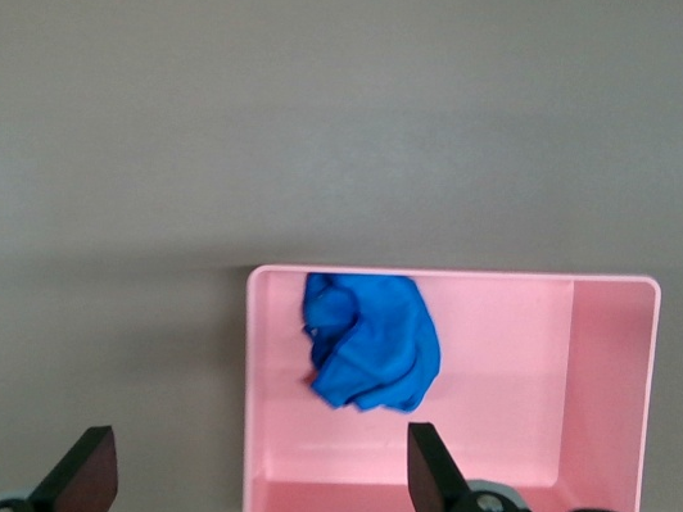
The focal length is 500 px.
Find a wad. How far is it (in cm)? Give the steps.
Location: (371, 344)
Edges: (370, 410), (373, 275)
Size in pixels = sqrt((373 - 370)^2 + (410 - 275)^2) = 135 px
Actual size: about 12.0 cm
Depth = focal length * actual size / size in pixels = 500 * 12.0 / 135 = 44.4 cm
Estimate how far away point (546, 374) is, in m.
0.496
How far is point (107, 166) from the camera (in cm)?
46.9
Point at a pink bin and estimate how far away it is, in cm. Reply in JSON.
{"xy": [605, 366], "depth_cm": 44.3}
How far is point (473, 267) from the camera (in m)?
0.483
